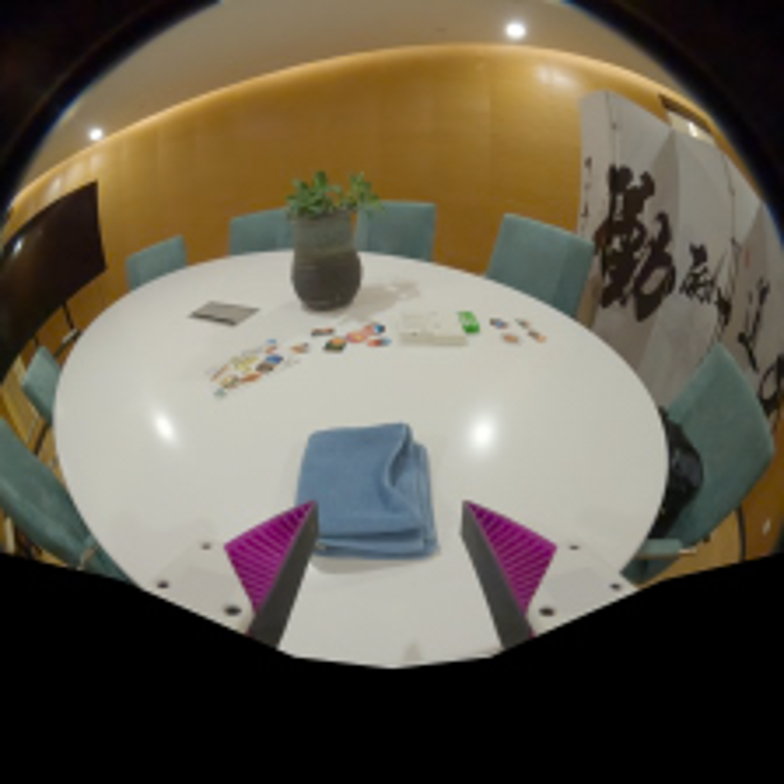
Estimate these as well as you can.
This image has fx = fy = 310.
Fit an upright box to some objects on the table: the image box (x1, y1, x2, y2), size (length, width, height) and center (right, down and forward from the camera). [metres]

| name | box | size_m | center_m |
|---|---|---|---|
| folded blue towel | [298, 424, 438, 560] | [0.179, 0.173, 0.052] | [-0.036, 0.129, 0.384] |

